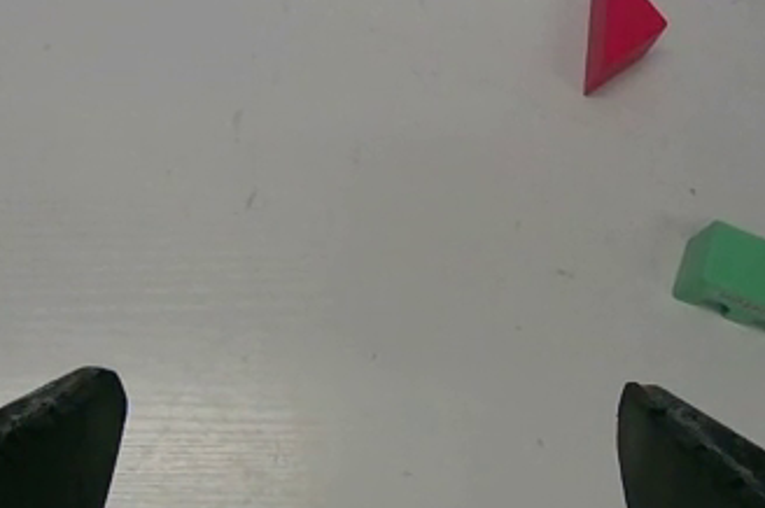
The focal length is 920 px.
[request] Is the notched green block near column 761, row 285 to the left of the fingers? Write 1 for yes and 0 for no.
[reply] 0
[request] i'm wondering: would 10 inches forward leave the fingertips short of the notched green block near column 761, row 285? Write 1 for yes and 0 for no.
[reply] 0
